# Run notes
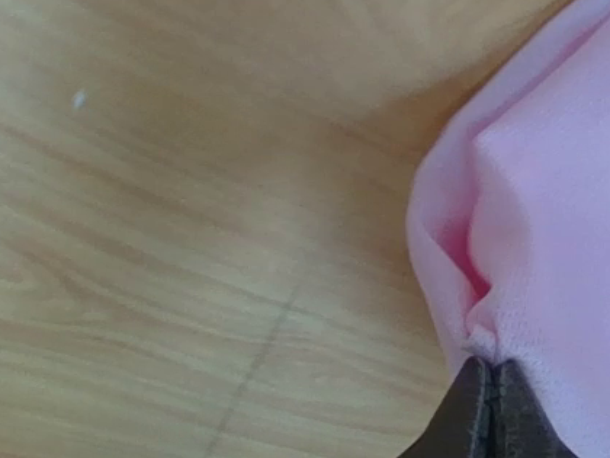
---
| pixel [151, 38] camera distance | 187 mm |
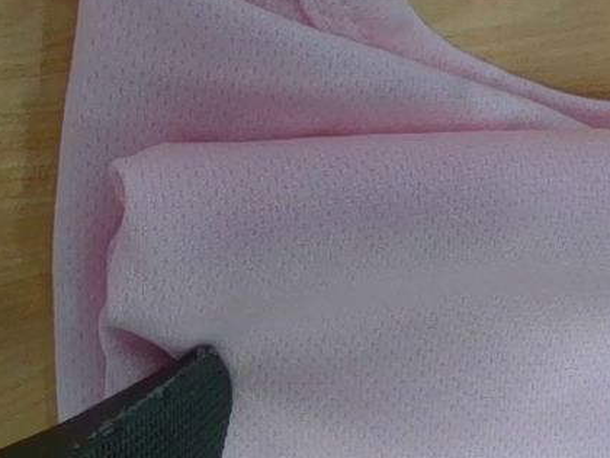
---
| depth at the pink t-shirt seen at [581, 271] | 171 mm |
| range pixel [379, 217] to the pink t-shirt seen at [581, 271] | 45 mm |
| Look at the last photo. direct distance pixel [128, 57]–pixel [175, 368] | 44 mm |
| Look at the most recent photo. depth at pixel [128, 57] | 137 mm |
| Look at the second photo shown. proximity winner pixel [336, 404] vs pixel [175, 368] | pixel [175, 368] |
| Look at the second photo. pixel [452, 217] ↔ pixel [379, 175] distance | 16 mm |
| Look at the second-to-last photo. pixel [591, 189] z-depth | 219 mm |
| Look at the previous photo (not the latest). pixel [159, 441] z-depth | 214 mm |
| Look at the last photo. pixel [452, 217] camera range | 157 mm |
